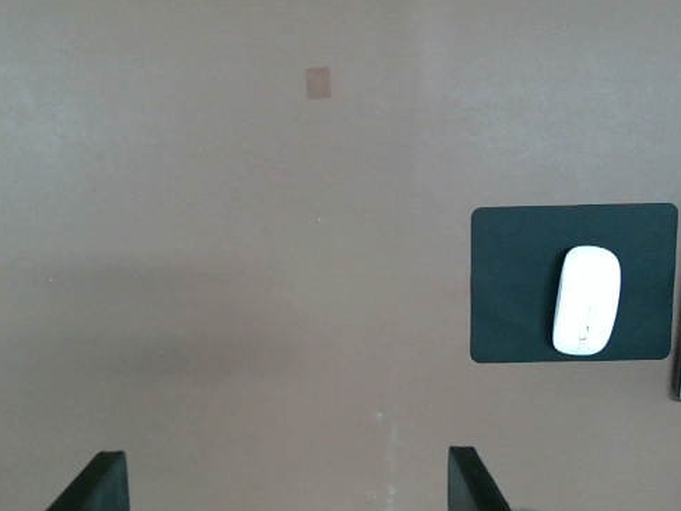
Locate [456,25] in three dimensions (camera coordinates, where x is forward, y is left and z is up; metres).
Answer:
(0.531, -0.114, 0.225)

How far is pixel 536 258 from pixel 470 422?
0.612 feet

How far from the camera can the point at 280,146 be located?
0.547 metres

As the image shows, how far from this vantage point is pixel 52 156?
0.548 meters

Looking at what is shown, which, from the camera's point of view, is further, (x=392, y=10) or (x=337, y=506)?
(x=337, y=506)

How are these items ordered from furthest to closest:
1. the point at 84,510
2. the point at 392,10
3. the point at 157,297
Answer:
the point at 157,297 > the point at 392,10 > the point at 84,510

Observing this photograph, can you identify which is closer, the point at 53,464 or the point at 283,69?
the point at 283,69

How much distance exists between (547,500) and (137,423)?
454 millimetres

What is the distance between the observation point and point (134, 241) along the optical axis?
1.834 feet

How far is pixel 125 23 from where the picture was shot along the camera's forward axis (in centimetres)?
53.1

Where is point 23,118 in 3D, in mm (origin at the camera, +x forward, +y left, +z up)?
(543, 326, 141)

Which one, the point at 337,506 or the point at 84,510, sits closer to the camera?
the point at 84,510

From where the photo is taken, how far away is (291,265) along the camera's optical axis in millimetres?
561

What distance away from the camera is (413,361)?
574 millimetres

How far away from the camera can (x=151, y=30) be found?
1.746 ft

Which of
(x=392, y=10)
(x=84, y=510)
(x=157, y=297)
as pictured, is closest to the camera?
(x=84, y=510)

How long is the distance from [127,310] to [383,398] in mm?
288

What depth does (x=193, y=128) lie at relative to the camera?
21.44 inches

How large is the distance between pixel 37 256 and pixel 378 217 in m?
0.362

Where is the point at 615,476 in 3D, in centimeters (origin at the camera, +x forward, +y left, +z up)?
(58.9, -29.7, -23.8)

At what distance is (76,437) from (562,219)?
57.0 centimetres

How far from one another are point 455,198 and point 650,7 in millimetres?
260

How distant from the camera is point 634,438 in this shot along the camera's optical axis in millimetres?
583
